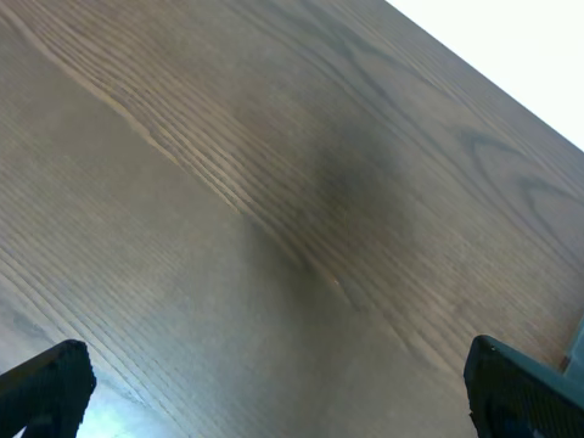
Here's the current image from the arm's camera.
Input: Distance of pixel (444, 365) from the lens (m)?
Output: 0.395
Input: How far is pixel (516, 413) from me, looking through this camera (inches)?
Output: 3.0
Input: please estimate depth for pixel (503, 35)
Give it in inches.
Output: 18.8
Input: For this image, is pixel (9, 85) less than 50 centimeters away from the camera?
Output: yes
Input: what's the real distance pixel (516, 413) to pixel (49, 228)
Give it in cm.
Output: 37.6
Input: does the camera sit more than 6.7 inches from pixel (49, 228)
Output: yes
